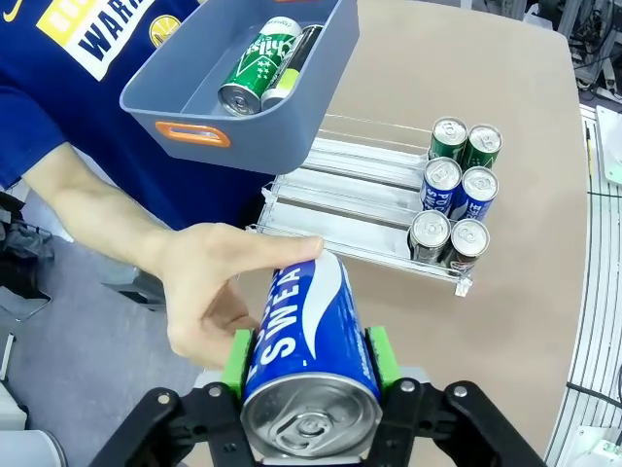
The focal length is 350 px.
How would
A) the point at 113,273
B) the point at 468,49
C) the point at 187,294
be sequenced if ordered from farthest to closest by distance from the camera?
the point at 113,273, the point at 468,49, the point at 187,294

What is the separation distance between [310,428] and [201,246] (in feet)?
0.47

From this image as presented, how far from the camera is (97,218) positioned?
0.30 m

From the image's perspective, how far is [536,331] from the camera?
1.540 ft

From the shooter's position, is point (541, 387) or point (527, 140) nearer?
point (541, 387)

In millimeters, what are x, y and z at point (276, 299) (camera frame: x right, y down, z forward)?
(-16, 28, 151)

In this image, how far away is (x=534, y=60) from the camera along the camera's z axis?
0.64m

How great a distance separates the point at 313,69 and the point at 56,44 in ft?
1.01

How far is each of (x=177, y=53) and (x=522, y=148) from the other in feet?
2.00

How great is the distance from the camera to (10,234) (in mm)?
1531

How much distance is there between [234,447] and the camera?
0.263 ft

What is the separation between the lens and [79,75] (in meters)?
0.33

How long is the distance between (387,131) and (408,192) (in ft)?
0.46

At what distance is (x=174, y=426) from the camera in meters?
0.09

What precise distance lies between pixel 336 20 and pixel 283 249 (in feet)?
0.83

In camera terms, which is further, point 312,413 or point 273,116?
point 273,116

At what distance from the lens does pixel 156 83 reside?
1.070ft

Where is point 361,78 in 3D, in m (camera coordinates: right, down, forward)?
(0.105, -0.345, 0.709)

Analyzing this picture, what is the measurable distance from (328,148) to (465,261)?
0.34 metres

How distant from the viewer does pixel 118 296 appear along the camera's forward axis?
168.8 centimetres

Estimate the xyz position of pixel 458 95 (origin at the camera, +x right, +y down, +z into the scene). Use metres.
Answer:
(0.302, -0.291, 0.645)

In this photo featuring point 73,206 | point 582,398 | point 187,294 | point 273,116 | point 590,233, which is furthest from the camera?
point 590,233

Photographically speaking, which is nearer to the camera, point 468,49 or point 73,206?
point 73,206
